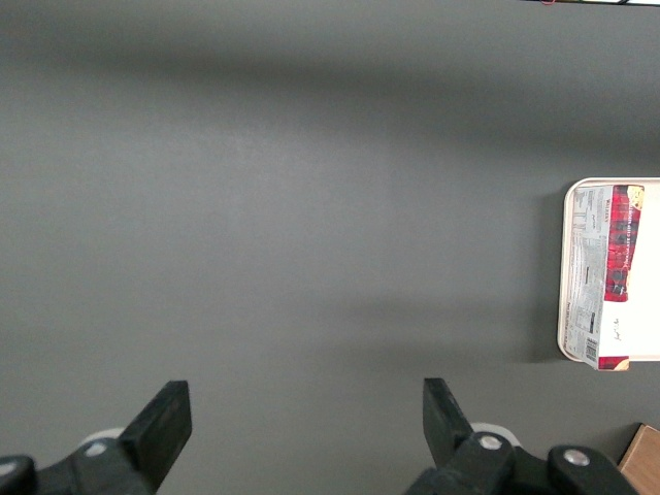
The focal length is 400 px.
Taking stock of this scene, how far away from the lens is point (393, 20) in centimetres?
54.0

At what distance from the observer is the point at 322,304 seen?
1.908 ft

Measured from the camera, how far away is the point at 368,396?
1.974 ft

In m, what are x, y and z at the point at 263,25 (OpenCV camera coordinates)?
(-0.094, -0.308, 0.538)

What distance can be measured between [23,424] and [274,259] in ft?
1.482

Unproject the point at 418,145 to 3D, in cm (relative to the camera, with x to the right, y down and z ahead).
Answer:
(12.0, -15.0, 56.0)

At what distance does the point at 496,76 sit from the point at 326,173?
0.271 m

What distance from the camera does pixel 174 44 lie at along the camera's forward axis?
53.7cm

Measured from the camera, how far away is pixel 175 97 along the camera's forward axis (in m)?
0.545

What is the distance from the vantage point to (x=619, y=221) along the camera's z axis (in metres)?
0.494

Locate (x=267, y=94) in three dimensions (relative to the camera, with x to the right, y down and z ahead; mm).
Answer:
(-90, -218, 547)

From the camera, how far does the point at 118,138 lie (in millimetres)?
548

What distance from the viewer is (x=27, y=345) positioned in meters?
0.578

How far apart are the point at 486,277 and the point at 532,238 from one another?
8.7 cm

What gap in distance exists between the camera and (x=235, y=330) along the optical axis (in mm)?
584

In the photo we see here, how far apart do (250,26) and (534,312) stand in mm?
572

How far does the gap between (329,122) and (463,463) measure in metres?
0.519

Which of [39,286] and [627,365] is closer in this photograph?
[627,365]

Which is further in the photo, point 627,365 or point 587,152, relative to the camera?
point 587,152

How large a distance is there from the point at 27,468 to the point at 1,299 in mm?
534
